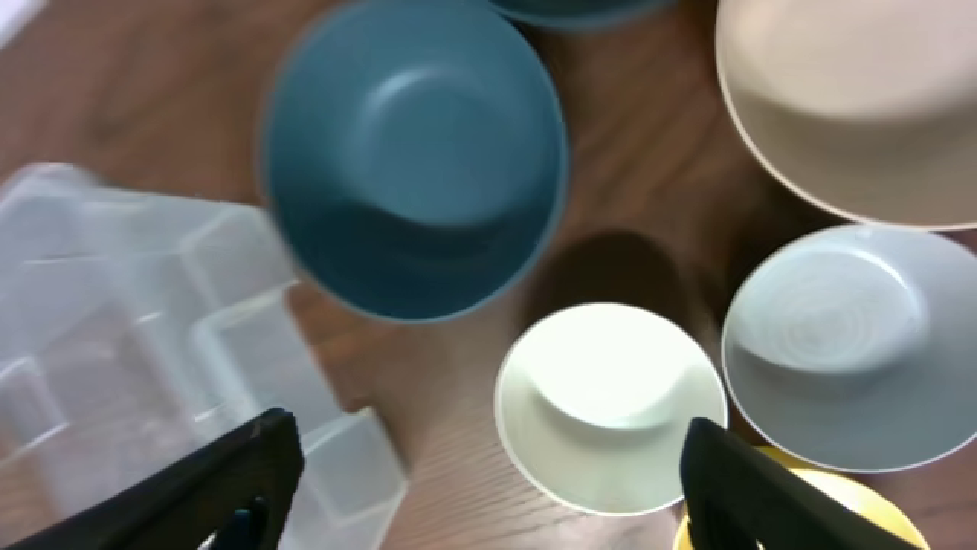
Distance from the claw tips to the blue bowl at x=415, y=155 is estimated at 24.7 cm.
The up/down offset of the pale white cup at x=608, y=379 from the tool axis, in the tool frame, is 11.3 cm down.
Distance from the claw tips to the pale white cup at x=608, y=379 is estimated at 22.3 cm.
